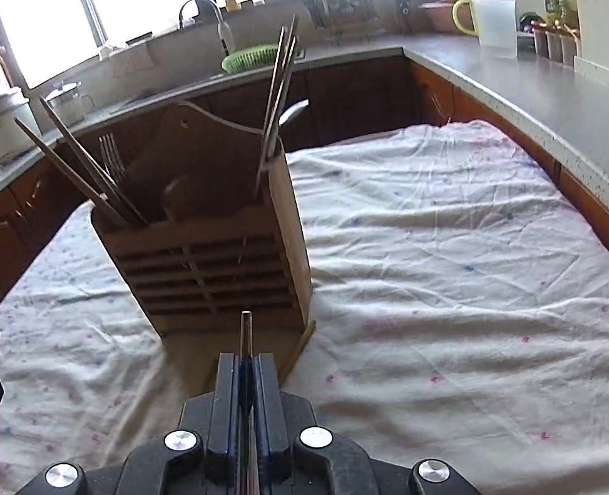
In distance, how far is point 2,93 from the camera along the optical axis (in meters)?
1.181

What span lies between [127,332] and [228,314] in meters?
0.120

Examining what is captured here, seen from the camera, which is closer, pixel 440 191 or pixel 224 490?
pixel 224 490

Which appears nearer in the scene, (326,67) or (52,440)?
(52,440)

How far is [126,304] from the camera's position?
15.22 inches

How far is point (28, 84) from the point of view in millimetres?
1843

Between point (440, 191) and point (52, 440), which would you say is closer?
point (52, 440)

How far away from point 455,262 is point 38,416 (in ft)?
1.364

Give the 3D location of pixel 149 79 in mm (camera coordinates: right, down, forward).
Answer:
(-754, -871, 1718)

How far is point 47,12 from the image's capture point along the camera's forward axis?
1.604 metres

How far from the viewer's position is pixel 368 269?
357 mm

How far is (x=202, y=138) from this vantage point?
28.9 cm

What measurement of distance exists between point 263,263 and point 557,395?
0.774 feet

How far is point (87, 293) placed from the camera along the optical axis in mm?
419

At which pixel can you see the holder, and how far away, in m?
(214,247), 0.271 m

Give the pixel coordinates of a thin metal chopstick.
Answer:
[246,335]

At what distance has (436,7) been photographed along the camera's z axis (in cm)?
132.0

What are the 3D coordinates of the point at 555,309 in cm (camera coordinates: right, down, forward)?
(21.2, 4.7, 26.9)

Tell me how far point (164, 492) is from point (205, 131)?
0.272 m
